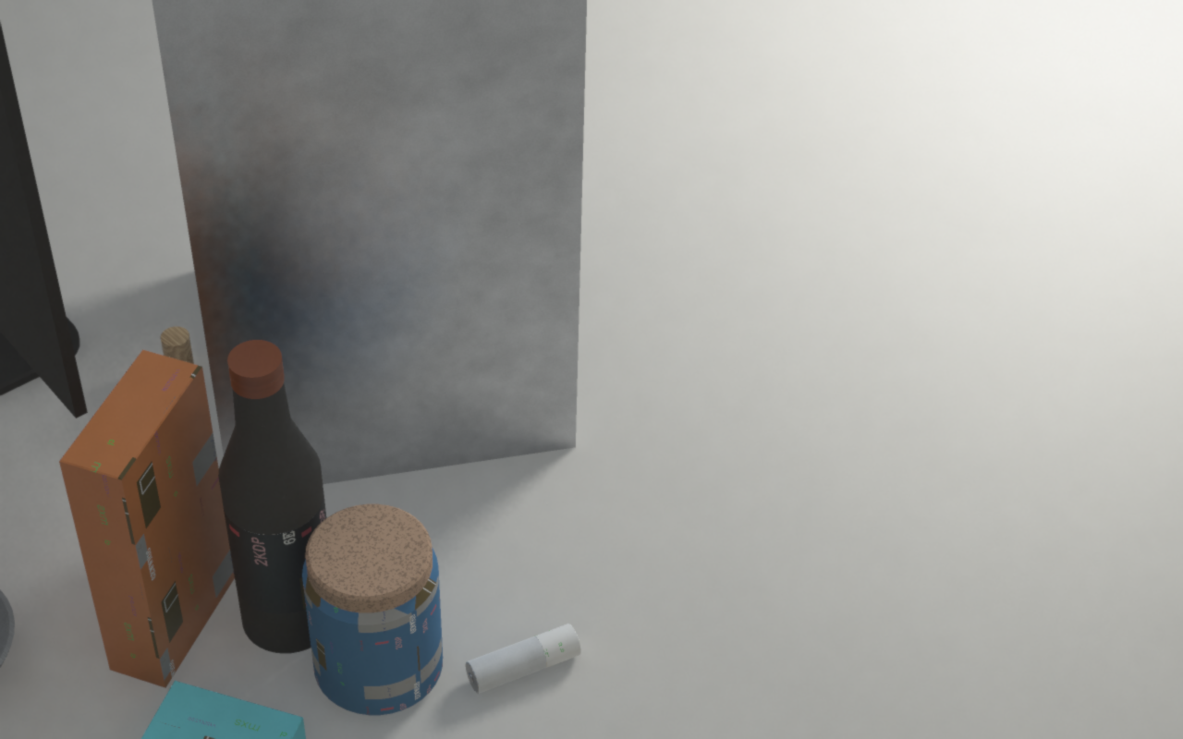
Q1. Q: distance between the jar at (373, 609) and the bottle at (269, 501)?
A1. About 0.09 metres

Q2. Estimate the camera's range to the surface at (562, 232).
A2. About 1.25 metres

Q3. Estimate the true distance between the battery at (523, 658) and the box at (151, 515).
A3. About 0.25 metres

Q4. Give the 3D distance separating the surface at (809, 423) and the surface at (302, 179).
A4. About 0.43 metres

